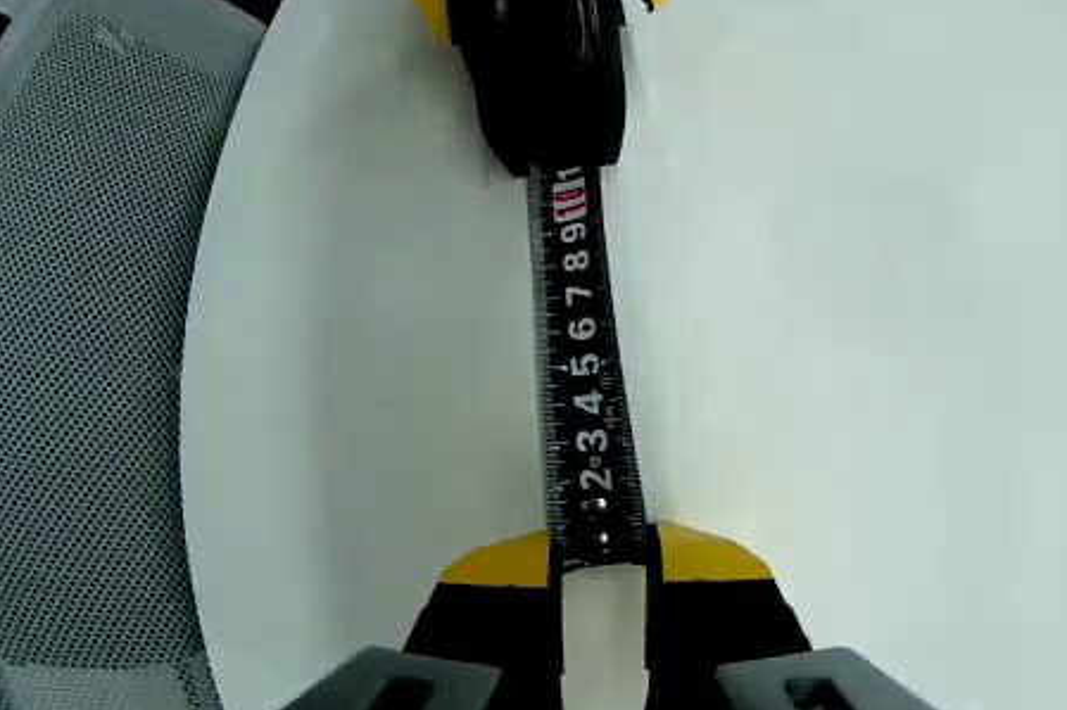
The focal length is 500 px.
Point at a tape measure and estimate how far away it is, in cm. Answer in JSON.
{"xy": [595, 504], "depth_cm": 11.8}
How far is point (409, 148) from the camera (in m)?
0.173
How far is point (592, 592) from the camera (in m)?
0.122
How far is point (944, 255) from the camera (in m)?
0.141
